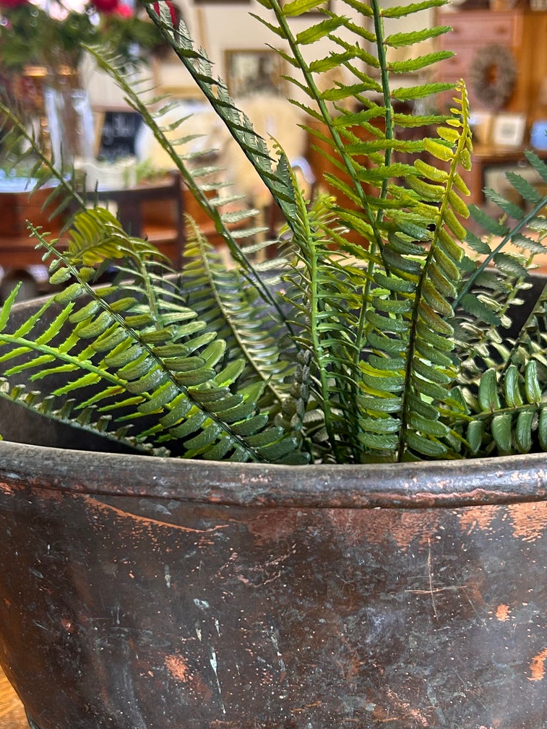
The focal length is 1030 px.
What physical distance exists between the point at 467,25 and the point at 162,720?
6053mm

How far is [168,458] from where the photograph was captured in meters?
0.33

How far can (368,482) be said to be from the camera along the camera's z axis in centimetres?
32

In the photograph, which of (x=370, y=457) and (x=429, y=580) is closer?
(x=429, y=580)

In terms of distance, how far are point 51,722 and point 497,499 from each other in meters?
0.24

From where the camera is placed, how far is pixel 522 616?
352 mm

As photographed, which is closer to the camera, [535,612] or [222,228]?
[535,612]

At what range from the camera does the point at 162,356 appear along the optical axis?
425mm

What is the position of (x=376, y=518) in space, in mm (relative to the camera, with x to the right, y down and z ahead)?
(34, 51, 334)

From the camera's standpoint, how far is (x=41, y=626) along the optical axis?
408 millimetres

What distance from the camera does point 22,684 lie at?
45 cm

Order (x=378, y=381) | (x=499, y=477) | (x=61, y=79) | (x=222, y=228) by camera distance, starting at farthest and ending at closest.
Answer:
(x=61, y=79), (x=222, y=228), (x=378, y=381), (x=499, y=477)

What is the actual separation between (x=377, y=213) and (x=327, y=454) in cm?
16

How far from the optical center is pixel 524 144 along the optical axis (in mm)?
5617

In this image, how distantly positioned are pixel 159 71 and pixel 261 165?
546 cm

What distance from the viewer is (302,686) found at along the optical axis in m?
0.36

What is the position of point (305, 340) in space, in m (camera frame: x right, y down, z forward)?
(0.01, -0.01, 0.44)

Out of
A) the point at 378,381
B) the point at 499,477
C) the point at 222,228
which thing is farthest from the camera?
the point at 222,228

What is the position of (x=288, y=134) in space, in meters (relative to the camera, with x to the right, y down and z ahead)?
(0.07, -0.97, 4.42)

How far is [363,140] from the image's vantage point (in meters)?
0.38

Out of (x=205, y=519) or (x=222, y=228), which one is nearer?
(x=205, y=519)

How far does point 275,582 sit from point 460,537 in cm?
7

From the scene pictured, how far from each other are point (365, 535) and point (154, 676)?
0.11m
